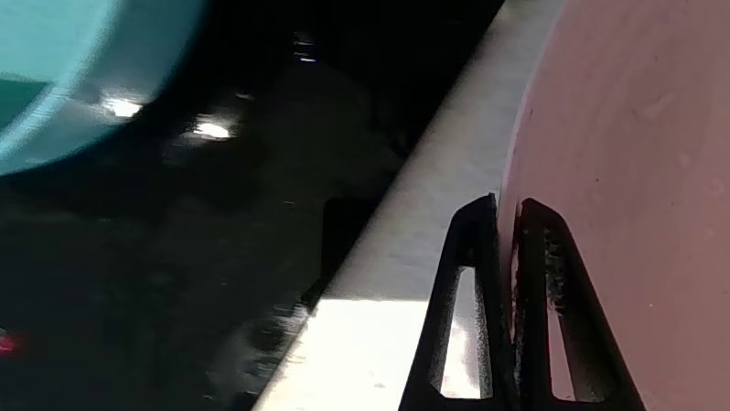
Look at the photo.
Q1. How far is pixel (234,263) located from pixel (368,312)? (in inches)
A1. The real-world distance between pixel (234,263) and pixel (368,312) is approximately 1.5 inches.

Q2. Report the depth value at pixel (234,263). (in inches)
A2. Seen from the camera, pixel (234,263) lies at a depth of 6.3 inches.

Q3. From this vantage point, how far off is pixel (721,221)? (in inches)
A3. In this image, the depth of pixel (721,221) is roughly 5.7 inches.

